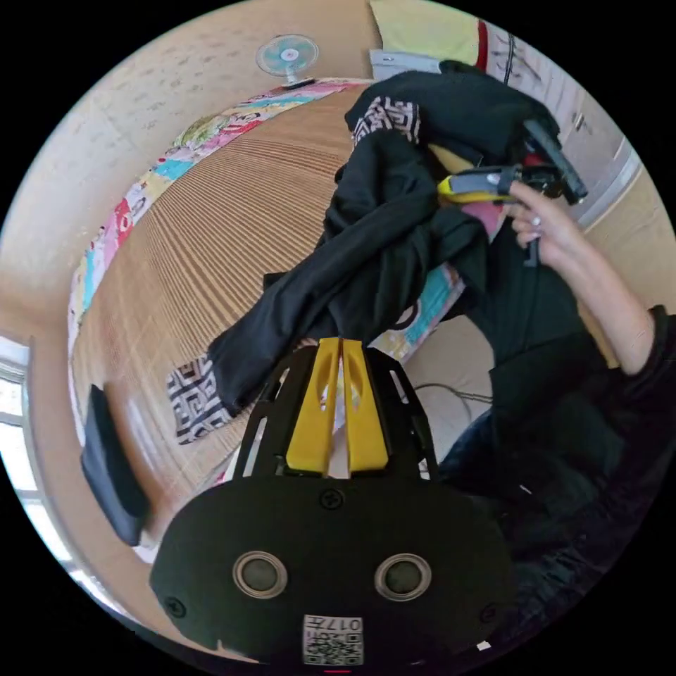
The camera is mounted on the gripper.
> Judging from the image, how far is the surface at x=351, y=324 from the surface at x=400, y=322? [centimetres] Round it. Write numbers in words.
eleven centimetres
> Is the surface at x=199, y=301 less than 70 centimetres out from the lens? Yes or no?
yes
> between the surface at x=351, y=324 and the surface at x=400, y=322 which is further from camera
the surface at x=400, y=322
> Work out how far the surface at x=509, y=294 is from the camera's viewpoint. [centimetres] Round it. Write numbers in words.
twenty-nine centimetres
> Estimate the true distance between the surface at x=260, y=268 and the surface at x=509, y=294. [centimetres] Round it. Write numbers in words.
forty-seven centimetres
> Tell me if the surface at x=501, y=311 is nearer to the camera than 50 centimetres. Yes or no?
yes
> distance from camera to the surface at x=332, y=255? [centimetres] Round it. Write numbers in words.
twenty-eight centimetres
> Less than 14 centimetres between the lens and the surface at x=260, y=268? Yes or no?
no
